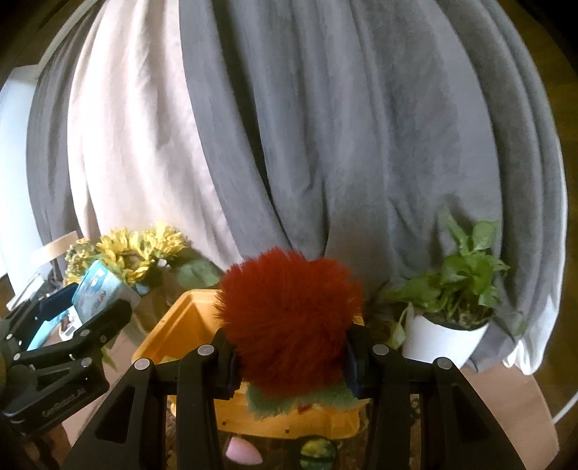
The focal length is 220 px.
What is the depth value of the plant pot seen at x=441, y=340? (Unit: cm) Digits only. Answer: 22.2
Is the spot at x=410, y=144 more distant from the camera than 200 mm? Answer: Yes
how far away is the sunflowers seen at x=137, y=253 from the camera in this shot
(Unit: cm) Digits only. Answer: 32.2
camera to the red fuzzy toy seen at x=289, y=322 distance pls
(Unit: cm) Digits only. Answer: 8.2
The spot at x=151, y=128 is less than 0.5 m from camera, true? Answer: Yes
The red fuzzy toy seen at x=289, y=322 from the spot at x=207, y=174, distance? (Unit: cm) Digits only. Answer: 45.3
